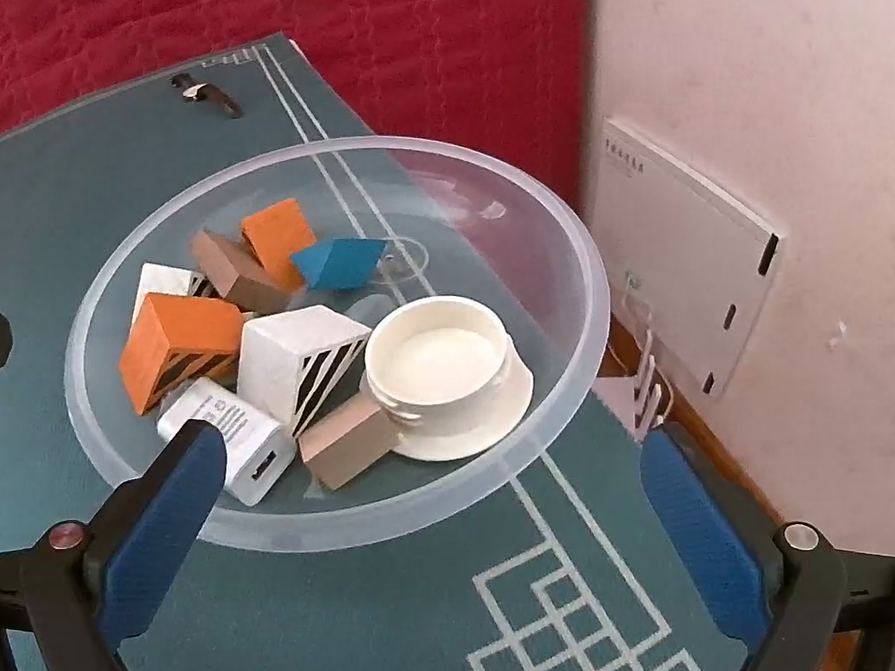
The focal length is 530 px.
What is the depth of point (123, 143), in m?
0.413
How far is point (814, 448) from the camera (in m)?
0.577
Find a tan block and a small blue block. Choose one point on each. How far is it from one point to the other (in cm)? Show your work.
Tan block: pixel (337, 448), depth ≈ 15.6 cm
Small blue block: pixel (332, 264), depth ≈ 22.5 cm
Gap in the image plane ≈ 6.0 cm
Depth gap = 22.5 − 15.6 = 6.9 cm
Straight-line distance = √(gap in the image plane² + depth gap²) = √(6.0² + 6.9²) = 9.1 cm
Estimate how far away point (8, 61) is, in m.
0.489
